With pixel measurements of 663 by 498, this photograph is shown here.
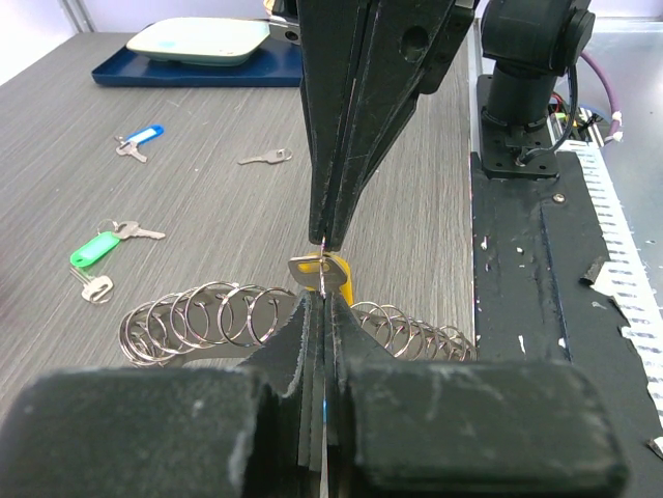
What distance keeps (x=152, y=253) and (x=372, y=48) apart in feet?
1.009

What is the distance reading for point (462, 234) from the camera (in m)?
0.353

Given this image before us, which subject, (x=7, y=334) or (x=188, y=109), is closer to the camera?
(x=7, y=334)

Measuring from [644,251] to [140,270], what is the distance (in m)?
0.421

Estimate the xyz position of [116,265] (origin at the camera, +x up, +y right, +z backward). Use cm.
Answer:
(-1.2, -19.2, -35.9)

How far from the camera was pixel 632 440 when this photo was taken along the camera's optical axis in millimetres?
234

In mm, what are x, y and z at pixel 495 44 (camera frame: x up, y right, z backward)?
(190, 150, -371)

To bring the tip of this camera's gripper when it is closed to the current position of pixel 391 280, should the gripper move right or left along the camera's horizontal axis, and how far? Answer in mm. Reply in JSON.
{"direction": "right", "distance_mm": 50}

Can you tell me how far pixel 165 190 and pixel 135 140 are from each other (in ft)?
0.373

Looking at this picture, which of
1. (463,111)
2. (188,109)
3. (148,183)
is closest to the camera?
(148,183)

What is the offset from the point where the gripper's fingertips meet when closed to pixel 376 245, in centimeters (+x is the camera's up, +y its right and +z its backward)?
(2.3, 4.1, -20.2)

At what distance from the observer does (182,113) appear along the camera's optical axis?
527mm

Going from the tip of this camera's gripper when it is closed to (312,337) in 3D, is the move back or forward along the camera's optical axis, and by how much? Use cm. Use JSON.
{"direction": "back", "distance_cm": 5.1}

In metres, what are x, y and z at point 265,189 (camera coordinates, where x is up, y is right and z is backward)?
(0.063, -0.068, -0.413)

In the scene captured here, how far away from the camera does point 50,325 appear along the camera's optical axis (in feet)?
1.056

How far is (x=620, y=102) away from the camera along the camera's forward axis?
1.534 feet

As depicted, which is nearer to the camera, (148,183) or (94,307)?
(94,307)

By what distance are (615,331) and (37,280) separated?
18.27 inches

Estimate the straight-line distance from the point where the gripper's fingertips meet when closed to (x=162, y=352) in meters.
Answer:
0.069

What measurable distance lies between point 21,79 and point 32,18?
5.79 inches

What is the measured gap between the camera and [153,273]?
350mm

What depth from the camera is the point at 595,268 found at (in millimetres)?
313

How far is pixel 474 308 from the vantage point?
0.303 meters

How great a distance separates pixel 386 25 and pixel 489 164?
319mm

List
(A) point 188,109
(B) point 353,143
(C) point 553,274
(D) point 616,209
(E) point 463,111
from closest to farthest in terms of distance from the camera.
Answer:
(B) point 353,143 < (C) point 553,274 < (D) point 616,209 < (E) point 463,111 < (A) point 188,109

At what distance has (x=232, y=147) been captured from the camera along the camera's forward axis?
1.531 ft

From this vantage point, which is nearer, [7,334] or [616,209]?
[7,334]
